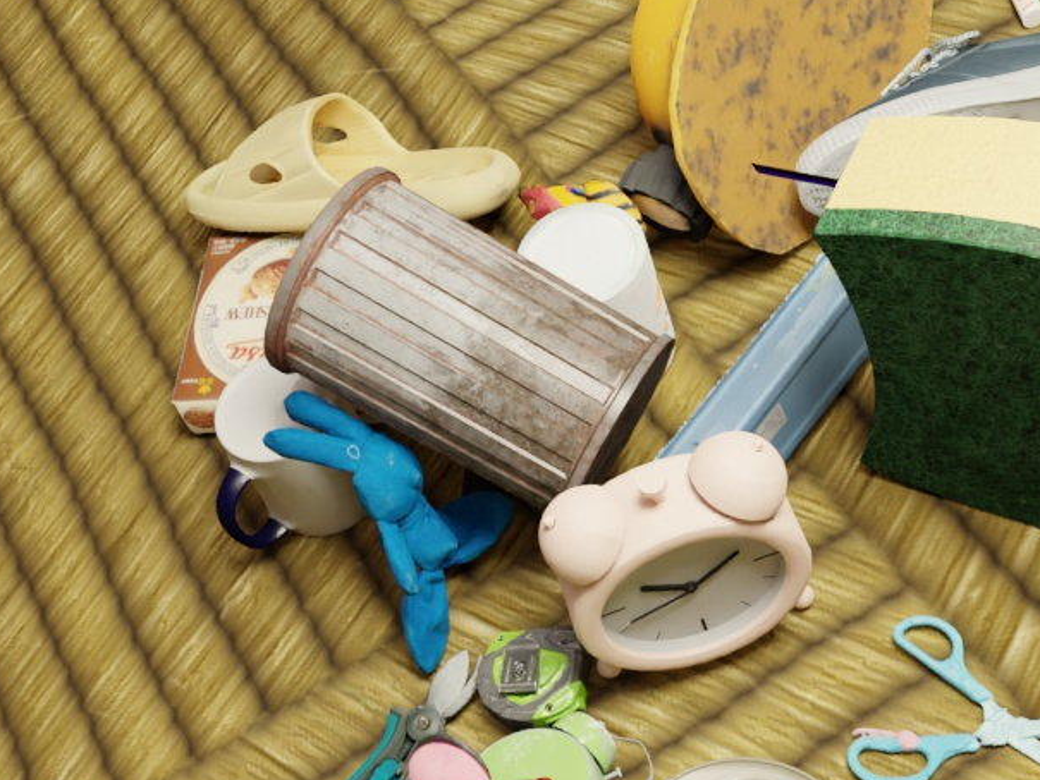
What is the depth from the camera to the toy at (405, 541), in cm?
91.6
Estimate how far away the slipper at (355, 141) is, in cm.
109.4
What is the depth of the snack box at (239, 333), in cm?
107.7
